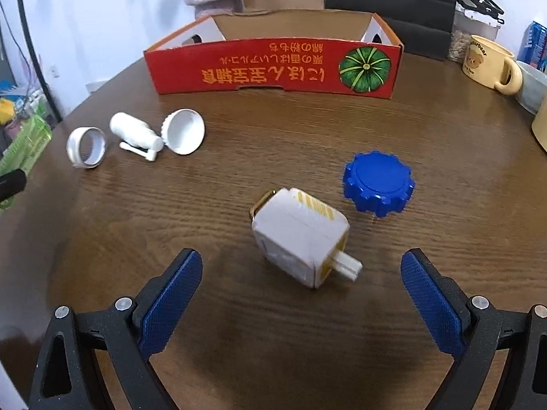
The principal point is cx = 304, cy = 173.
Give the position of the yellow mug in the camera frame (x right, y down, z forward), in inches.
(12.5, -7.9, 12.3)

